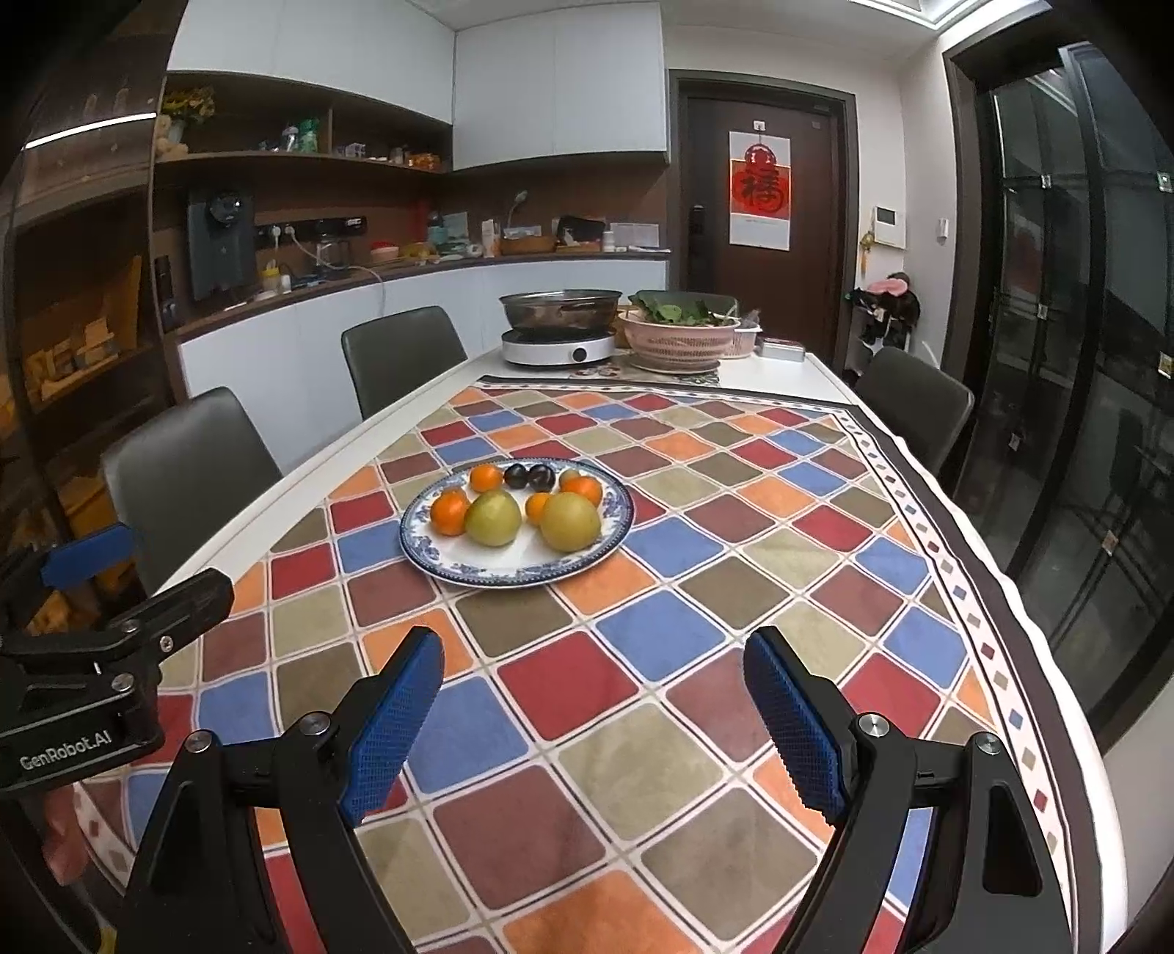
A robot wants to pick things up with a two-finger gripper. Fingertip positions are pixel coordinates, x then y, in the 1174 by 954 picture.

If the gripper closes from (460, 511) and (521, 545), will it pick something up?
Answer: No

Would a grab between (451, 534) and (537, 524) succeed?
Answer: Yes

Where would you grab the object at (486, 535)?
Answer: [[449, 546], [538, 514]]

